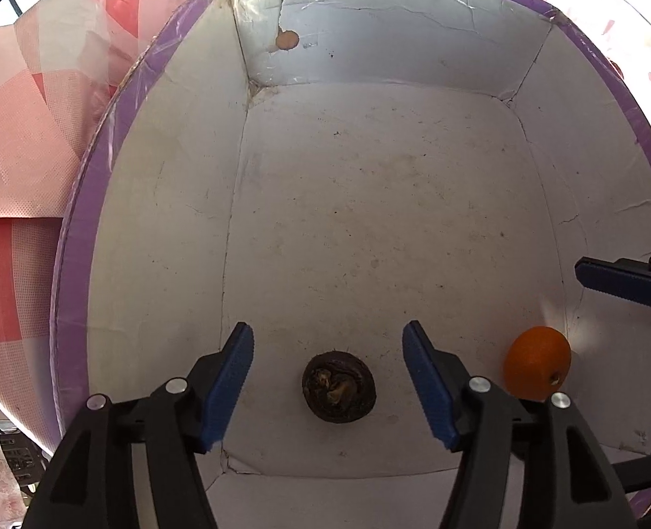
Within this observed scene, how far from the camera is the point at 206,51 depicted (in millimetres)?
123

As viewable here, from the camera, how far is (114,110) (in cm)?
7.5

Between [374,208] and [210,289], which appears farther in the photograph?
[374,208]

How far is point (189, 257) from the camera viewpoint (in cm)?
13.8

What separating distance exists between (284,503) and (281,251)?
157 millimetres

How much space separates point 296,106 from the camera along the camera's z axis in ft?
0.68

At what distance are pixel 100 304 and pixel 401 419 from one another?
15.9 cm

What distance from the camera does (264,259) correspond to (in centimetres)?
17.9

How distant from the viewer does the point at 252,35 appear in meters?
0.16

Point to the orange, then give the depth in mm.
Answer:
(537,362), 123 mm

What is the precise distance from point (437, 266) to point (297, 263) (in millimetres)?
86

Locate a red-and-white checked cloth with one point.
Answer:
(19,141)

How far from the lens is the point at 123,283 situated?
0.09 m

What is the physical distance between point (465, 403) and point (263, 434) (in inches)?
4.92

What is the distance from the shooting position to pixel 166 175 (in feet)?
0.37

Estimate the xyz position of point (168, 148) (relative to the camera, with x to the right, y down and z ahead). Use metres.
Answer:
(-0.071, -0.051, 0.112)

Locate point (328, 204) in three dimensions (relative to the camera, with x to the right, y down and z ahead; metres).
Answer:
(0.002, -0.038, 0.187)

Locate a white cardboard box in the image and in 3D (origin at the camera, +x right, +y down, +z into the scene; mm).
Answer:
(378, 208), at (34, -36, 185)

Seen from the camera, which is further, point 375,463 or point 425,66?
point 425,66

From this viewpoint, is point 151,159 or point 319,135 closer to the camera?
point 151,159
